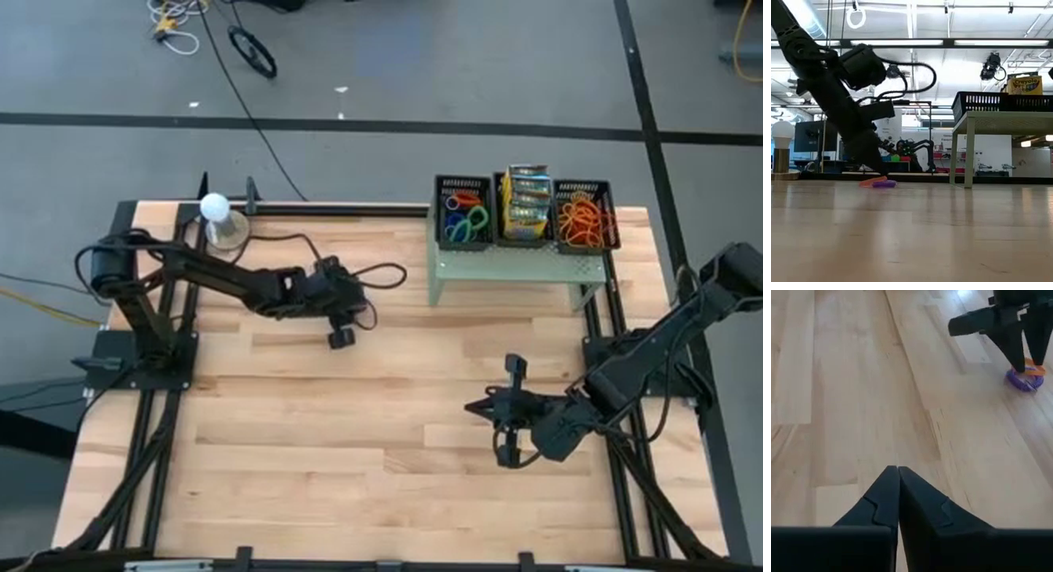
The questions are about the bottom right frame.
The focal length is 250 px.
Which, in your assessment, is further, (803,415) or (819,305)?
(819,305)

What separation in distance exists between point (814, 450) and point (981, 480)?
178mm

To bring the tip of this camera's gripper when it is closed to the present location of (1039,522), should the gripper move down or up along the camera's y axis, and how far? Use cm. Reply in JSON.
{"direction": "down", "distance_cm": 6.9}

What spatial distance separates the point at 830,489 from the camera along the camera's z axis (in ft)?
0.768

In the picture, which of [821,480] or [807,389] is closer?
[821,480]

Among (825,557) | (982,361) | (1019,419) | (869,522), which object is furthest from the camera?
(982,361)

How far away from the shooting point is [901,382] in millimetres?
346

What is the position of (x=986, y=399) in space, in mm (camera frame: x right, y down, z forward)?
(98, -42, 356)

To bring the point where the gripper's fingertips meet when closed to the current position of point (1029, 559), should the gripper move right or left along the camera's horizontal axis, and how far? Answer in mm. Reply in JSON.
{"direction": "right", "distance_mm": 21}

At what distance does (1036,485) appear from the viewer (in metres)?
0.286

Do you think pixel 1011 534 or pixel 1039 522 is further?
pixel 1039 522

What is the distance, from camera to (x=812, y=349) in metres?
0.354

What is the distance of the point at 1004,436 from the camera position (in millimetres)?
321

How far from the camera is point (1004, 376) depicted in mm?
398

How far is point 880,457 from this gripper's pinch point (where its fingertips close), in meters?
0.161

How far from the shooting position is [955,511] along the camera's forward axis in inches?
2.75

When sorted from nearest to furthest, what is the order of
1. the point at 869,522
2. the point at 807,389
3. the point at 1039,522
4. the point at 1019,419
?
1. the point at 869,522
2. the point at 1039,522
3. the point at 807,389
4. the point at 1019,419

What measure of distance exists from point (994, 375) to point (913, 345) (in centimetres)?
13.2

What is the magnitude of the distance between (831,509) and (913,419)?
0.466 feet

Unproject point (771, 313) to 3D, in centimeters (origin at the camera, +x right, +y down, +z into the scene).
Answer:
(-23.4, -19.7, 39.3)

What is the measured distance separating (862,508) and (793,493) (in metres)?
0.189

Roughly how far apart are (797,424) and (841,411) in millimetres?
53

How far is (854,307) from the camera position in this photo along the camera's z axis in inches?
17.56

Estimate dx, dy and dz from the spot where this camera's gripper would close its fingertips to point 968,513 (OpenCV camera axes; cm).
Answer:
(1.9, 0.3, -3.9)

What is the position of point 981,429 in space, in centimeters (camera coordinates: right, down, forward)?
(8.2, -0.1, 32.1)

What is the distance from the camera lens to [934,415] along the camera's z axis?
32.0 centimetres

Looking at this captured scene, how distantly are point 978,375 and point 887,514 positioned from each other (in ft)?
1.163
